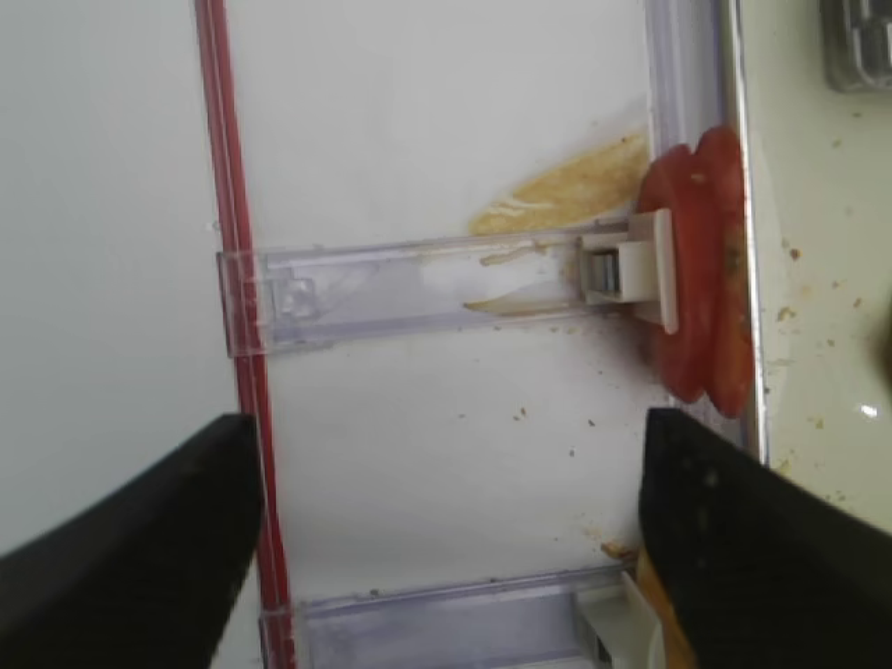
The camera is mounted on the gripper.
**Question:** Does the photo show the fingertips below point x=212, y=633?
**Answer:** no

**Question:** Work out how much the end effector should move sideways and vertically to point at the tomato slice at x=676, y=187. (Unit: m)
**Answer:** right by 0.073; up by 0.025

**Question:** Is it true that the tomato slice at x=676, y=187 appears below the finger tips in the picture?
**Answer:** no

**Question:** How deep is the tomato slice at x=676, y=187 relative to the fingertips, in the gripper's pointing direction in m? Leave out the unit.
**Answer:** 0.113

